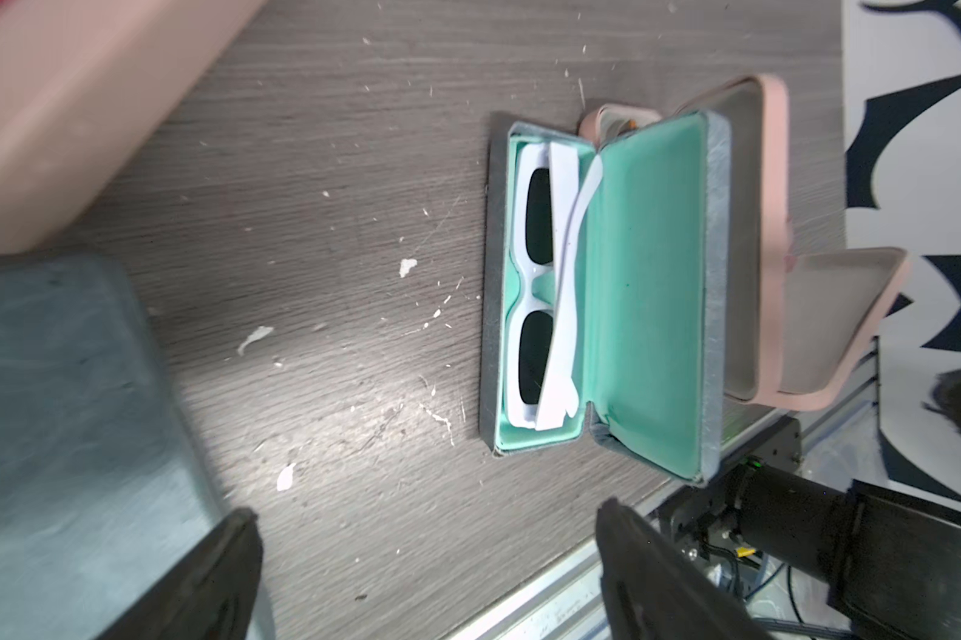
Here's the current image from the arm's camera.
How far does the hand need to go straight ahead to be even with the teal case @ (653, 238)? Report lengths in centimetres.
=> About 13.5 cm.
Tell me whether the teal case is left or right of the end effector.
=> Right.
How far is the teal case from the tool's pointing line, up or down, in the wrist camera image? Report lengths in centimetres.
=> 2.3 cm up.
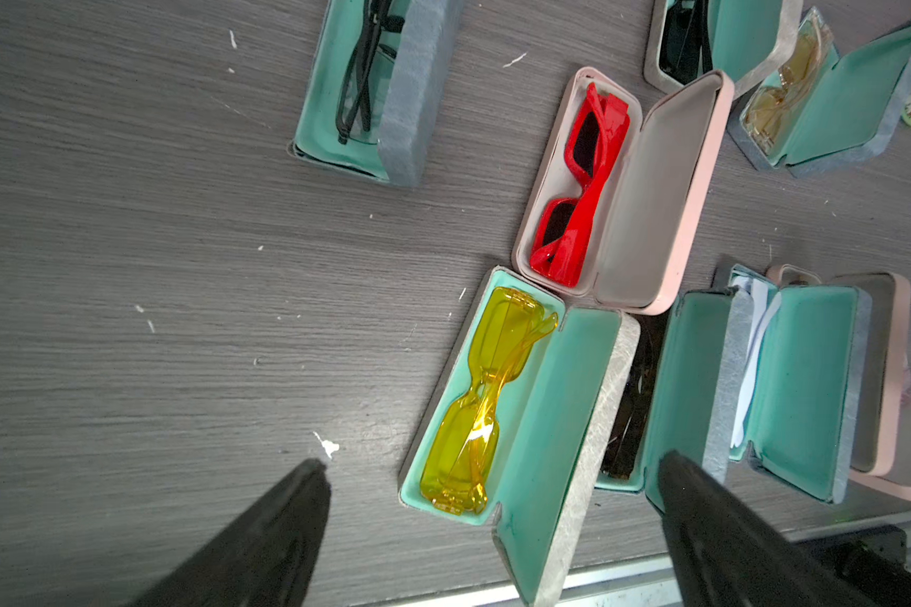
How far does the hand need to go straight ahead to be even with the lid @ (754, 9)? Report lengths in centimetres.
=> About 27.8 cm.
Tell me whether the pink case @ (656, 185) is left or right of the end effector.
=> Right.
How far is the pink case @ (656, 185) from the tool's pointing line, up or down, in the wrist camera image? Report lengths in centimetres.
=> 3.3 cm up.
